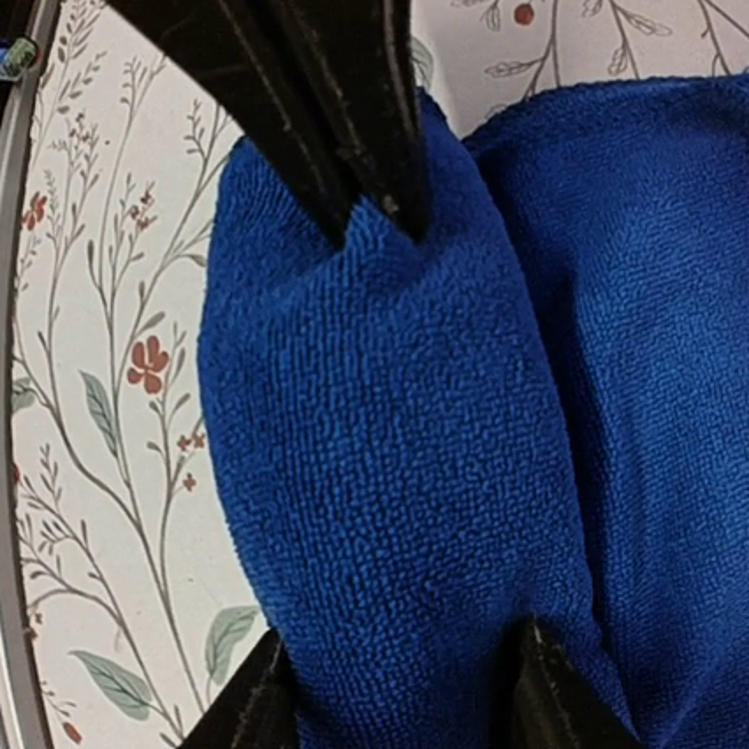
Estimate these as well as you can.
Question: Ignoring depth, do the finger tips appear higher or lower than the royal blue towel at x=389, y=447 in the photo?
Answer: Lower.

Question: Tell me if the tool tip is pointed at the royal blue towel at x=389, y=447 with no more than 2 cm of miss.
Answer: No.

